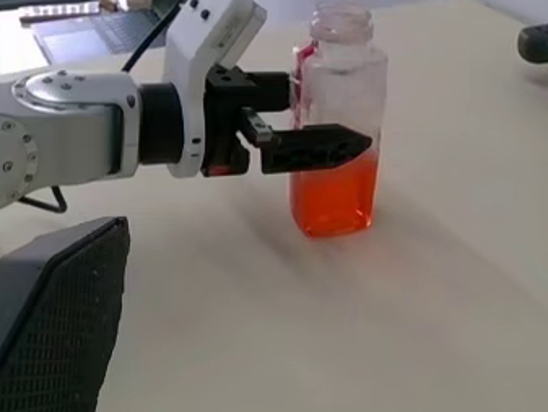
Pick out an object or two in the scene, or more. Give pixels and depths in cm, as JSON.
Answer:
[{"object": "bottle", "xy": [334, 202], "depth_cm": 42.5}]

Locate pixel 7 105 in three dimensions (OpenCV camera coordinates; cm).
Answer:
(-12.9, -4.9, 30.8)

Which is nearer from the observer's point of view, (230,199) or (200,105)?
(200,105)

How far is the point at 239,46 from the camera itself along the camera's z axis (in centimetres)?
34.5

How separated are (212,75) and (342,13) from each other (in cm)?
8.4

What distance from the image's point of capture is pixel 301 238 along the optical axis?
438 mm

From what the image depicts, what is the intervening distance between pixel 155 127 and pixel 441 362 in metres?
0.203

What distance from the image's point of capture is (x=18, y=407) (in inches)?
2.57

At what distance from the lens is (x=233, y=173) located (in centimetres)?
39.1

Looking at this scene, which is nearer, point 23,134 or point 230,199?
point 23,134

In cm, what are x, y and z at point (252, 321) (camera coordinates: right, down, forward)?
(-1.2, 6.8, 37.6)

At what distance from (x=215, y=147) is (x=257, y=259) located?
88 millimetres

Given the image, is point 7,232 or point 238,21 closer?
point 238,21

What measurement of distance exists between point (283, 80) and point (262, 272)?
0.402 ft

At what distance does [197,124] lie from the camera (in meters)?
0.352

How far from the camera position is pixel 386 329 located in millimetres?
372

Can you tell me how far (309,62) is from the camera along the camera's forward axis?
0.374 m

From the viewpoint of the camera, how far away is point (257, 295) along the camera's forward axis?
0.394 metres
